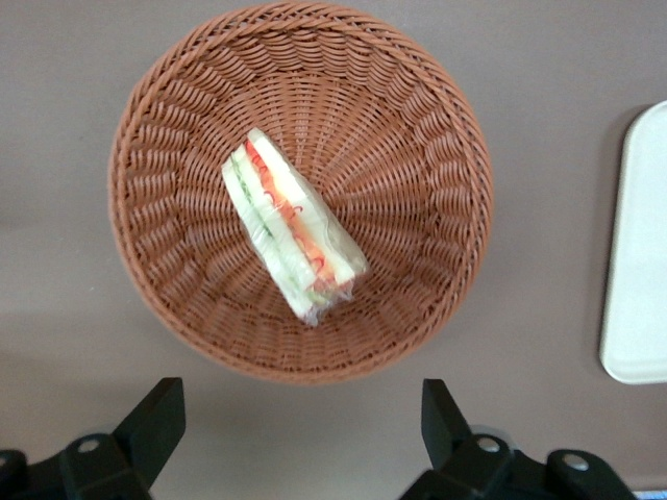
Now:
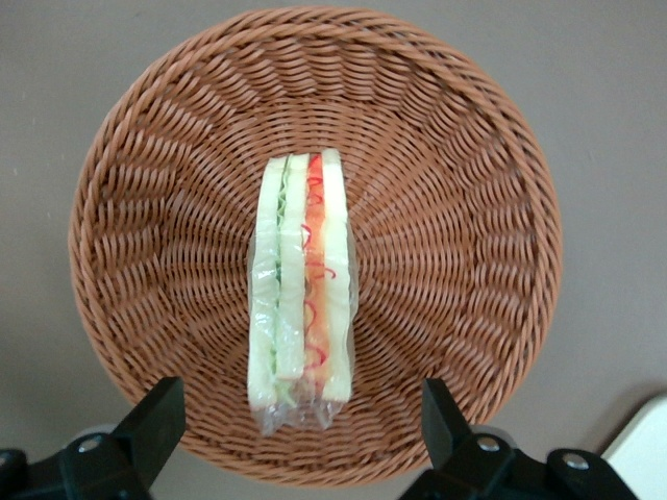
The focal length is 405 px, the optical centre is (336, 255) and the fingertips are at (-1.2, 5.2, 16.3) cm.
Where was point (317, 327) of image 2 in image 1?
[309, 246]
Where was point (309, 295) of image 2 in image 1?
[294, 231]
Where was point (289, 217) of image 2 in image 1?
[253, 193]
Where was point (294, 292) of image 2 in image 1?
[284, 236]
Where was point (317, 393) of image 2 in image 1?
[331, 283]
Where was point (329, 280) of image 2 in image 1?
[300, 213]
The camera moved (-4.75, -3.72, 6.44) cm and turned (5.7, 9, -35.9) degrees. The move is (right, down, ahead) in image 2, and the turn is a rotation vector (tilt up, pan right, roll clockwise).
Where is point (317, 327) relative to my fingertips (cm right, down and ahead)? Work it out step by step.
Match in image 1: (309, 246)
Lens distortion: small
With the camera's turn undone = (309, 246) rotated by (-5.7, -9, 35.9) degrees = (246, 250)
Parallax in y = 250 - 327 = -77 px
Pixels from centre = 250 - 255 = -5 px
Depth = (focal length · move down - pixels from centre · move ahead) / parallax = (405 · (-3.72) - (-5) · 6.44) / (-77) = (-1506.6 - (-32.2)) / (-77) = -1474.4 / (-77) = 19.1 cm
Right of the camera = (x - centre x) · depth / focal length = (317 - 336) · 19.1 / 405 = -0.9 cm
Down from the camera = (y - centre y) · depth / focal length = (327 - 255) · 19.1 / 405 = 3.4 cm
From the fingertips = (right, down, depth) - fingertips = (-0.9, 3.4, 19.1) - (-1.2, 5.2, 16.3) = (0.3, -1.8, 2.8) cm
Is that point where the fingertips would close? no
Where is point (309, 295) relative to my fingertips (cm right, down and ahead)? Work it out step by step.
Match in image 1: (294, 231)
Lens distortion: small
With the camera's turn undone = (294, 231) rotated by (-5.7, -9, 35.9) degrees = (243, 229)
Parallax in x = 243 - 309 = -66 px
Pixels from centre = 243 - 336 = -93 px
Depth = (focal length · move right - pixels from centre · move ahead) / parallax = (405 · (-4.75) - (-93) · 6.44) / (-66) = (-1923.75 - (-598.92)) / (-66) = -1324.83 / (-66) = 20.1 cm
Right of the camera = (x - centre x) · depth / focal length = (309 - 336) · 20.1 / 405 = -1.3 cm
Down from the camera = (y - centre y) · depth / focal length = (295 - 255) · 20.1 / 405 = 2.0 cm
From the fingertips = (right, down, depth) - fingertips = (-1.3, 2.0, 20.1) - (-1.2, 5.2, 16.3) = (-0.1, -3.2, 3.8) cm
Is that point where the fingertips would close? no
